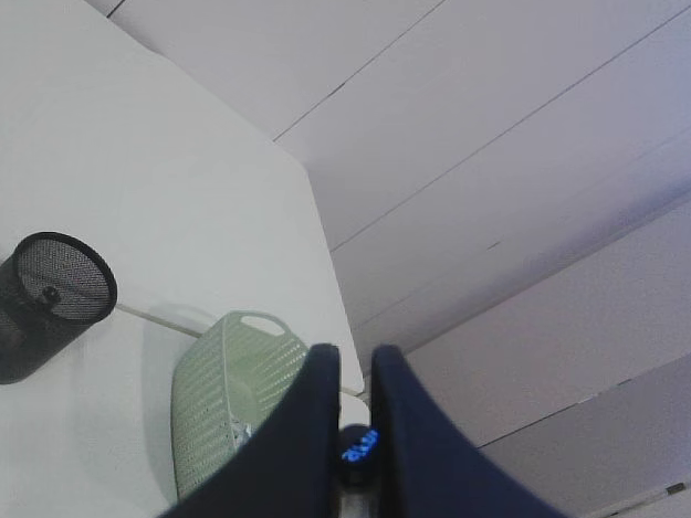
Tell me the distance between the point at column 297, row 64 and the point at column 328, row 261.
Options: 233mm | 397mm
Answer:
397mm
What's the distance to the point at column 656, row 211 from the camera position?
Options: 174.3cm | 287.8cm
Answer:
174.3cm
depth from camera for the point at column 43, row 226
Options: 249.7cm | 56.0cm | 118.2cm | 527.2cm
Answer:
56.0cm
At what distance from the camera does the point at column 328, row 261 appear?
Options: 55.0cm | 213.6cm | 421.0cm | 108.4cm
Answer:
108.4cm
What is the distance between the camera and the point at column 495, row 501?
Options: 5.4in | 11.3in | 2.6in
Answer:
2.6in
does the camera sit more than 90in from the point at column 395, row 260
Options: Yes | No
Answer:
No
